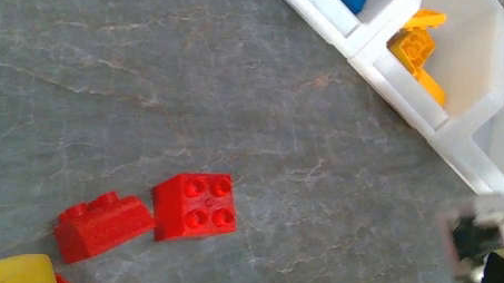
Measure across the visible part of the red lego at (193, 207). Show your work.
Actual size ≈ 3.2 cm
Opposite edges: (191, 174), (195, 236)
Size in pixels = √((195 − 191)² + (236 − 174)²) = 62 px
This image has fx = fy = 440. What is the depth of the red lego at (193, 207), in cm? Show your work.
Depth = focal length × actual size / size in pixels = 440 × 3.2 / 62 = 22.7 cm
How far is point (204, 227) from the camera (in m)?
0.23
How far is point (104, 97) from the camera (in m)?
0.26
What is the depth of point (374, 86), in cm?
38.3
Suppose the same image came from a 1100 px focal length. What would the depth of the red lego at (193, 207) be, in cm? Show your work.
Depth = focal length × actual size / size in pixels = 1100 × 3.2 / 62 = 56.8 cm
